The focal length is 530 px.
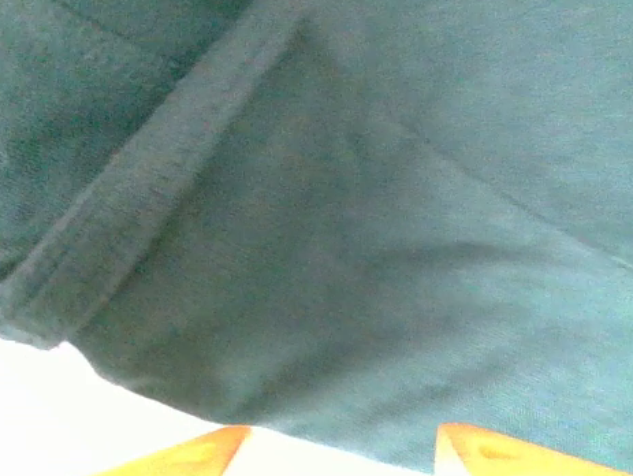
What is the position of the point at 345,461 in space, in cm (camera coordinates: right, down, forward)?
(0.7, 5.4, 12.6)

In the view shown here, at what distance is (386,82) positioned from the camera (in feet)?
0.376

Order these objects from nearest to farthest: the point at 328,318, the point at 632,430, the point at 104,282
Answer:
the point at 104,282, the point at 328,318, the point at 632,430

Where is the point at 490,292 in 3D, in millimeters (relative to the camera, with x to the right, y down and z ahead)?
(42, 13, 128)

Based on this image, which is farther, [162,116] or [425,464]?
[425,464]

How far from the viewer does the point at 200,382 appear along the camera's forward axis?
11.1 cm

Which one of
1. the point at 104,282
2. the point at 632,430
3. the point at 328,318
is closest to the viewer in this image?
the point at 104,282

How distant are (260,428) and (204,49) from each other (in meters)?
0.081

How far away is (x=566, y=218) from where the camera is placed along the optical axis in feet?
0.424

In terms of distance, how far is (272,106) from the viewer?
110 millimetres

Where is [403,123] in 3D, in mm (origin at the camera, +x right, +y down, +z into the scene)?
(19, -25, 117)

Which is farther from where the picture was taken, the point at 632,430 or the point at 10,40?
the point at 632,430

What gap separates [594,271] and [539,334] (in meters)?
0.022

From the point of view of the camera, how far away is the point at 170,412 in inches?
4.52

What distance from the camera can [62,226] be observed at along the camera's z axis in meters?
0.091

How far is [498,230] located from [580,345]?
4.1cm

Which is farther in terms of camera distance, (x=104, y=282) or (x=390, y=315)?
(x=390, y=315)

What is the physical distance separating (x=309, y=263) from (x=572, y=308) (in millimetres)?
71

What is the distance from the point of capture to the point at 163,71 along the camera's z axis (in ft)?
0.336

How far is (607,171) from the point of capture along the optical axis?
0.427 feet

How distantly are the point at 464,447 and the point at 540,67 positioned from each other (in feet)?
0.292

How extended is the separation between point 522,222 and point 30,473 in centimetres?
12.2

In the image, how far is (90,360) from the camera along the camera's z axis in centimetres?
9.9
